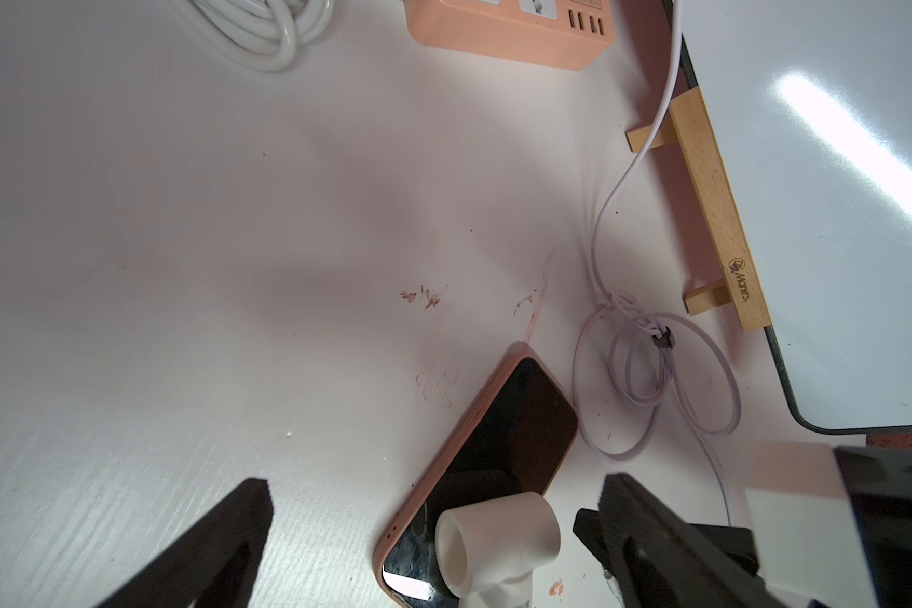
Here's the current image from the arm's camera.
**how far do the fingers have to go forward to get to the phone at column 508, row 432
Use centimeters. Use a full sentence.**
The remaining forward travel before the fingers are even with the phone at column 508, row 432 is 10.0 cm.

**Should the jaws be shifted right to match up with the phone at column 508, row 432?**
yep

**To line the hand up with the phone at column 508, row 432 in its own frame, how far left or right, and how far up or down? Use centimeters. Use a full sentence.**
Aligning the claw with the phone at column 508, row 432 in the end effector's frame takes 4.6 cm to the right and 8.7 cm down.

